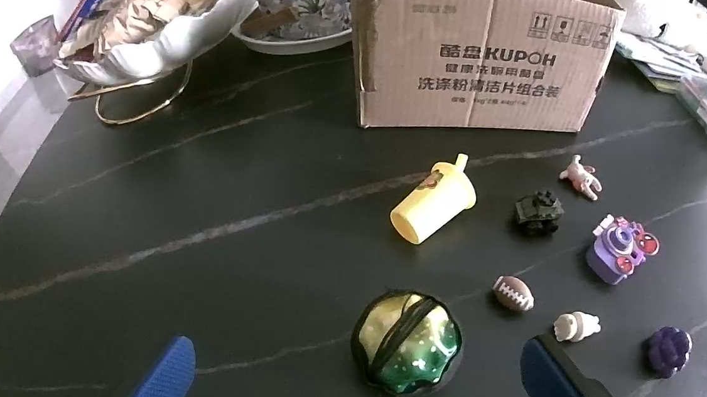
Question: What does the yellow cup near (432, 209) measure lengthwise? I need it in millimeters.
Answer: 65 millimeters.

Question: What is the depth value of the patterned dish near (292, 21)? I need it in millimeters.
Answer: 434 millimeters.

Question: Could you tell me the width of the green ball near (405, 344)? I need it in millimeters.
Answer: 57 millimeters.

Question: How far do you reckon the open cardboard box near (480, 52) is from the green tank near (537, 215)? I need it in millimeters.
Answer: 139 millimeters.

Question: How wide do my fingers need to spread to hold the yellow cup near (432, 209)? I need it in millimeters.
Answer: 35 millimeters.

